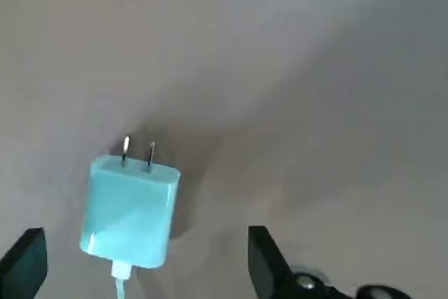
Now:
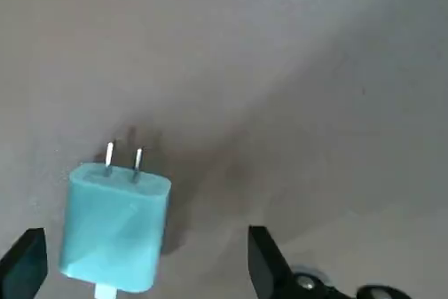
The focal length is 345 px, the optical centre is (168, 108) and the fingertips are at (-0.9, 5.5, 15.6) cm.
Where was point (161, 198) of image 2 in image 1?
[171, 186]
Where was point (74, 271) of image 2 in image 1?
[93, 249]
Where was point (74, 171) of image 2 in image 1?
[93, 162]
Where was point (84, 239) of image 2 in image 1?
[103, 220]
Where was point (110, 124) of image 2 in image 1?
[122, 121]
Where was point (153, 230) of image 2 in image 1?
[164, 213]
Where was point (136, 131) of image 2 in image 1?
[147, 127]
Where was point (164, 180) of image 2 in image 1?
[174, 170]
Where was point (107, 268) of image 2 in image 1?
[124, 246]
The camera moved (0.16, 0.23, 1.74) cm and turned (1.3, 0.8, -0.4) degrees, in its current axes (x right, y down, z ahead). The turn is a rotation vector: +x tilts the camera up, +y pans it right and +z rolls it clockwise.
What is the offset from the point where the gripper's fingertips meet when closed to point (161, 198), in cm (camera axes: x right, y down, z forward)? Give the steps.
Match in image 1: (171, 186)
Lens distortion: small
Corrected for the turn = (171, 186) rotated by (-1.3, -0.8, 0.4) degrees = (166, 194)
Disparity in x = 166 - 161 = 5 px, too small to triangulate
Estimated depth: about 13.7 cm
Right of the camera = (x - centre x) * depth / focal length = (161 - 168) * 13.7 / 345 = -0.3 cm
Down from the camera = (y - centre y) * depth / focal length = (198 - 108) * 13.7 / 345 = 3.6 cm
Offset = (right, down, depth) - fingertips = (-0.3, 3.6, 13.7) - (-0.9, 5.5, 15.6) = (0.6, -1.9, -1.9) cm
Is that point where the fingertips would close? no
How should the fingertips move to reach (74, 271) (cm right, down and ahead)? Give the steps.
Match in image 1: (93, 249)
Lens distortion: small
Corrected for the turn = (93, 249) rotated by (-1.3, -0.8, 0.4) degrees = (86, 258)
Disparity in y = 258 - 271 = -13 px
Pixels from centre = 258 - 108 = 150 px
Depth = (focal length * move down - pixels from centre * move ahead) / disparity = (345 * 0.23 - 150 * 1.74) / (-13) = (79.35 - 261) / (-13) = -181.65 / (-13) = 14.0 cm
Right of the camera = (x - centre x) * depth / focal length = (74 - 168) * 14.0 / 345 = -3.8 cm
Down from the camera = (y - centre y) * depth / focal length = (271 - 108) * 14.0 / 345 = 6.6 cm
Offset = (right, down, depth) - fingertips = (-3.8, 6.6, 14.0) - (-0.9, 5.5, 15.6) = (-2.9, 1.1, -1.6) cm
Is that point where the fingertips would close? maybe
